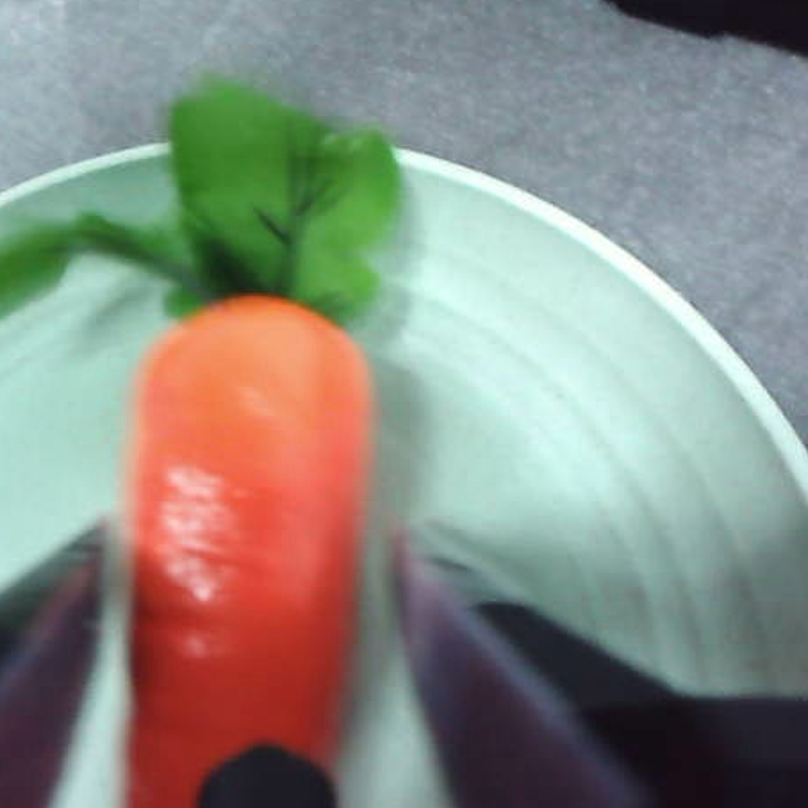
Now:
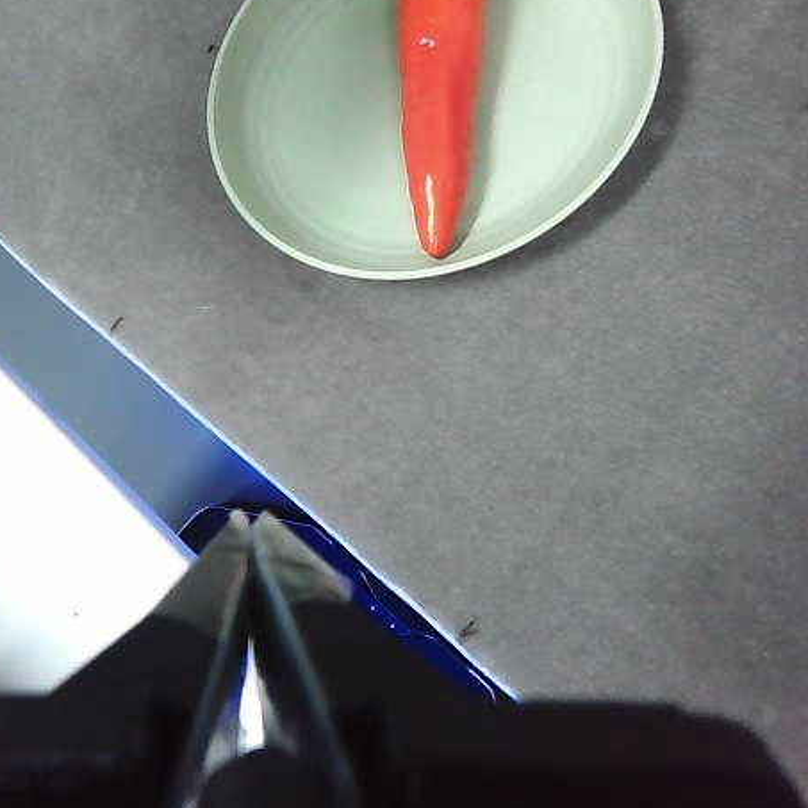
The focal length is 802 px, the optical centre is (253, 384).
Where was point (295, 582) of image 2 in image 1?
on the gripper
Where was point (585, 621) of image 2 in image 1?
out of view
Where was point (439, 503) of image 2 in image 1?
out of view
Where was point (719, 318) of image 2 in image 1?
out of view
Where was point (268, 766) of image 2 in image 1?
on the gripper
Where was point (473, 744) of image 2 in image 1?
on the gripper
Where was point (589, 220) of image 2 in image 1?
out of view
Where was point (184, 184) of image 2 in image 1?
out of view
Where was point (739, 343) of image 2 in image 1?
out of view
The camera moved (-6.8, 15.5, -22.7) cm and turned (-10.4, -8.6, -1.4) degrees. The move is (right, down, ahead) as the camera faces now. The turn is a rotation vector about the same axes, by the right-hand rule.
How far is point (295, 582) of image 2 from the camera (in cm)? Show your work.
Match in image 1: it moves with the camera, so can't triangulate
Estimated depth ≈ 10.6 cm
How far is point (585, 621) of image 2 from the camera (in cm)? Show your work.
Match in image 1: out of view, so can't triangulate
Estimated depth ≈ 30.1 cm
